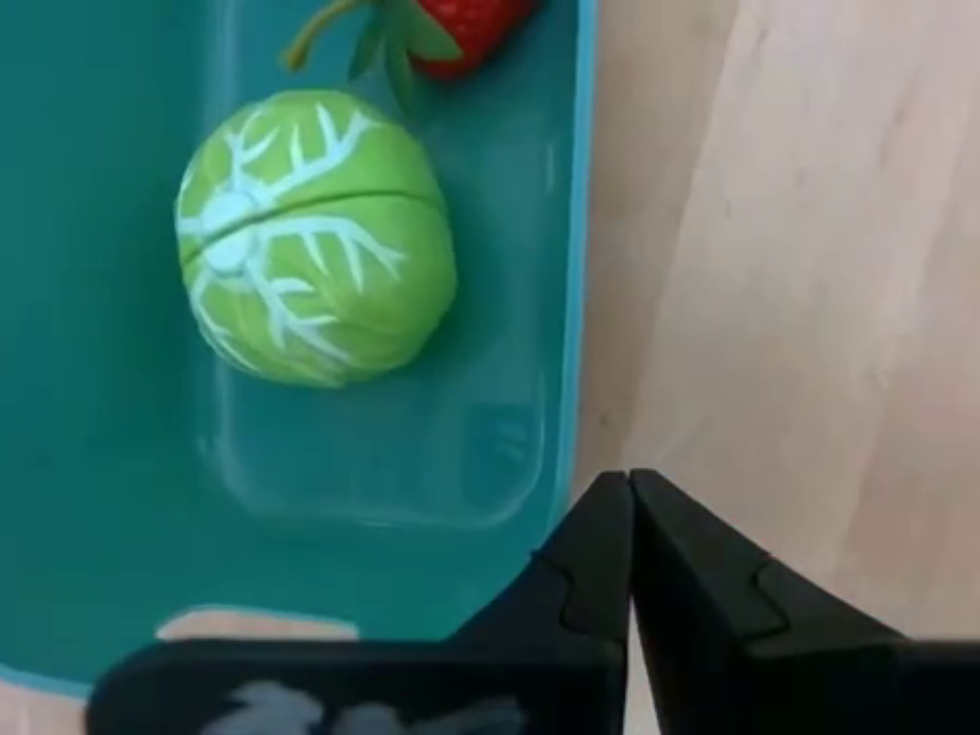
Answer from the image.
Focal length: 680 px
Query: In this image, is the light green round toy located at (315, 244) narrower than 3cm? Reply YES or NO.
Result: NO
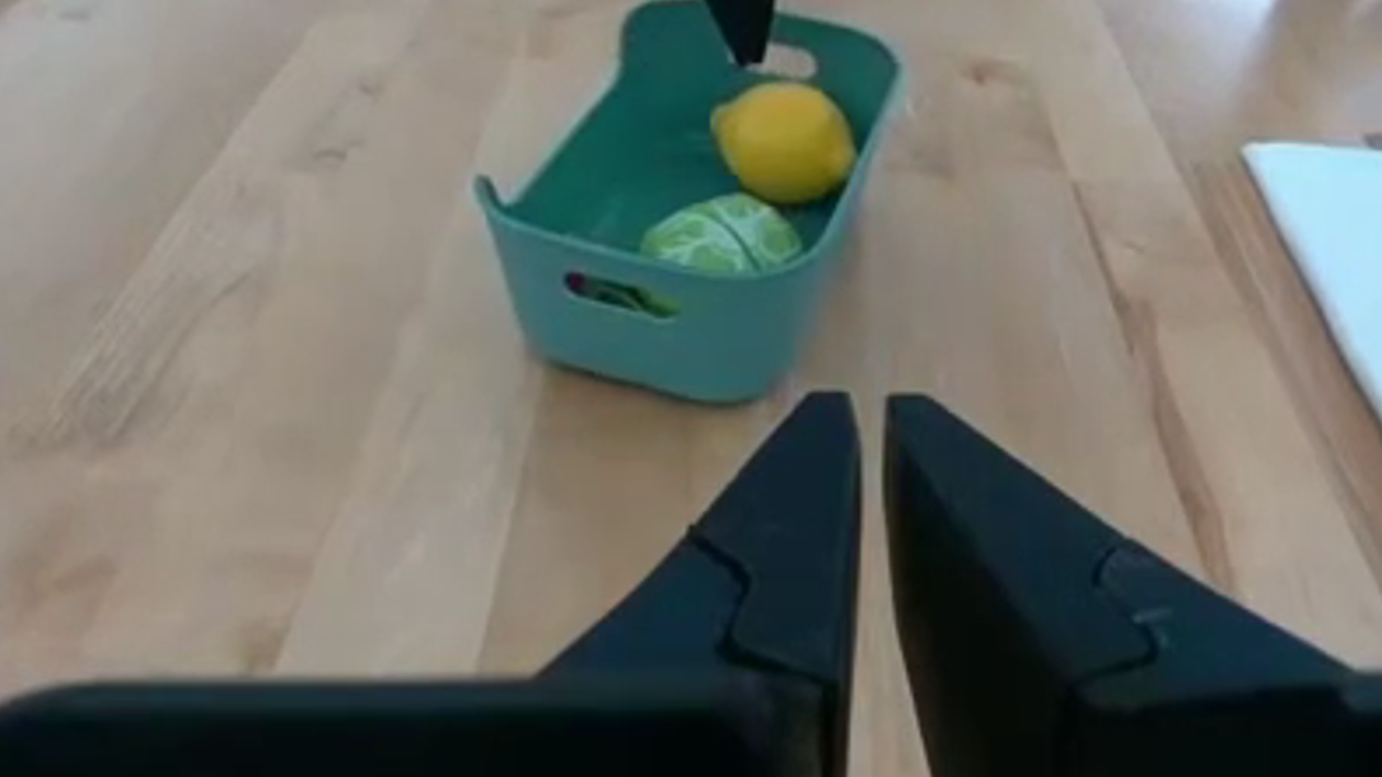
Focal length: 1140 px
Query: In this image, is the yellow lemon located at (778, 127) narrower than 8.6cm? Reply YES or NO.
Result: YES
